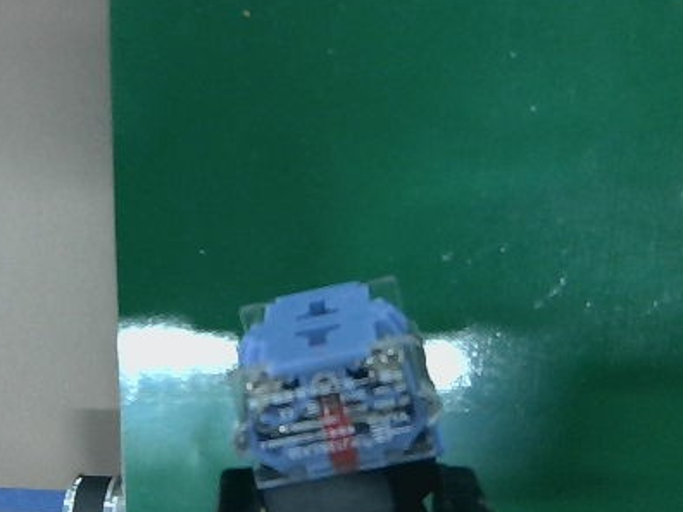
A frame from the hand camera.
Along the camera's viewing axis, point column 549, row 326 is 0.19 m out.
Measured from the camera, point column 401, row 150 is 0.19 m away.
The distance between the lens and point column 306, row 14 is 0.18 m.
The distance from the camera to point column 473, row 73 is 0.18 m.
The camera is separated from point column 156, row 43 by 0.18 m.
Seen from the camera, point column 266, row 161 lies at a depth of 0.19 m.
